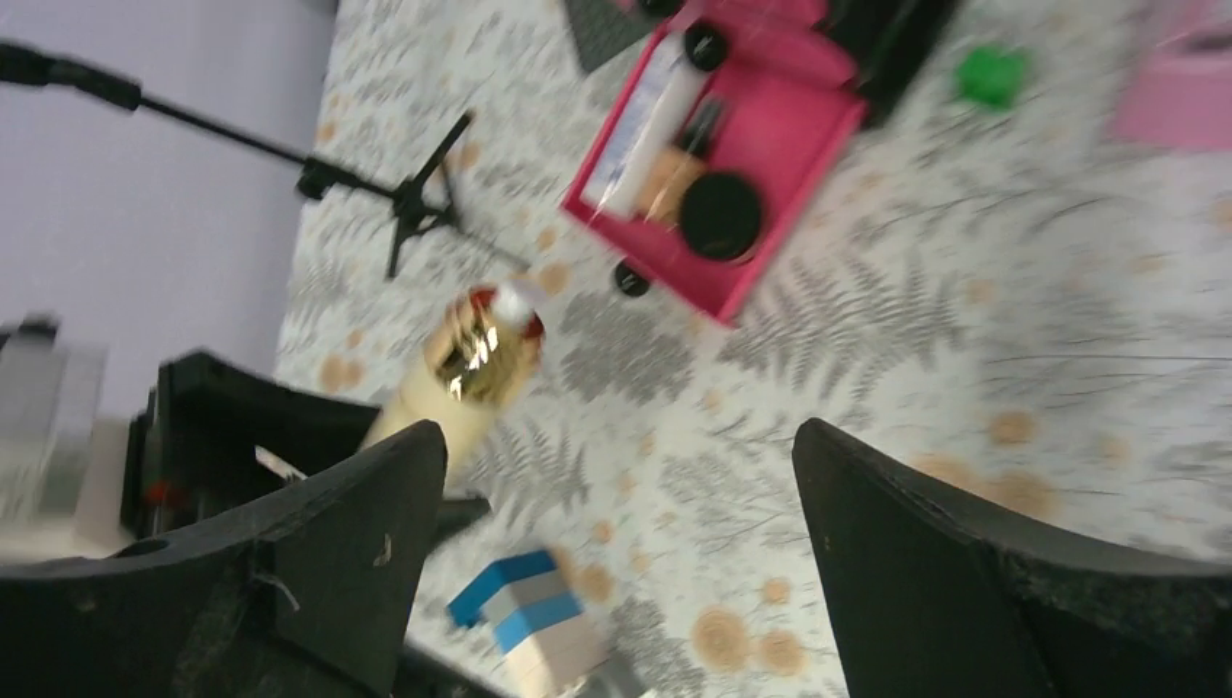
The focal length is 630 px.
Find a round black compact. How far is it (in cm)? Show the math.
Pixel: (721, 202)
Edge pixels: (714, 260), (727, 172)
Apparent size = √((727 − 714)² + (260 − 172)²) = 89 px
True size ≈ 5.9 cm
Distance = focal length × true size ÷ apparent size = 630 × 5.9 ÷ 89 = 41.8 cm
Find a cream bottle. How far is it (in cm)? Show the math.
Pixel: (472, 367)
Edge pixels: (423, 349), (507, 406)
Apparent size = √((507 − 423)² + (406 − 349)²) = 102 px
True size ≈ 3.9 cm
Distance = focal length × true size ÷ apparent size = 630 × 3.9 ÷ 102 = 24.1 cm
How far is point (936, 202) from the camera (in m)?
0.383
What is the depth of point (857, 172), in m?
0.412
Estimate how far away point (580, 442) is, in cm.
50.7
